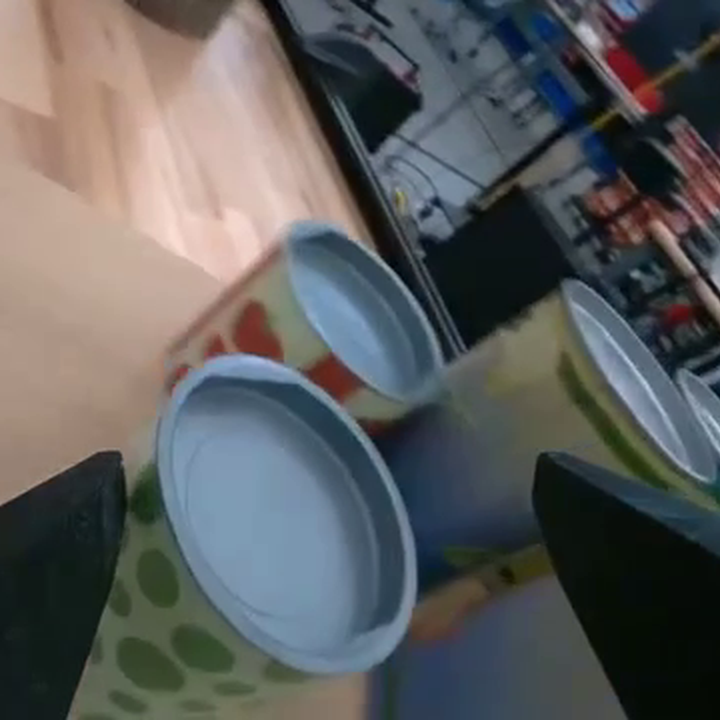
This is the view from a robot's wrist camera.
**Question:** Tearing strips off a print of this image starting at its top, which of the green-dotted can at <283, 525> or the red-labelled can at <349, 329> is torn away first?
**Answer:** the red-labelled can

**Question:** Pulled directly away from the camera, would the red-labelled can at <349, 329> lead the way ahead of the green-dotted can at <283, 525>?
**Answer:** yes

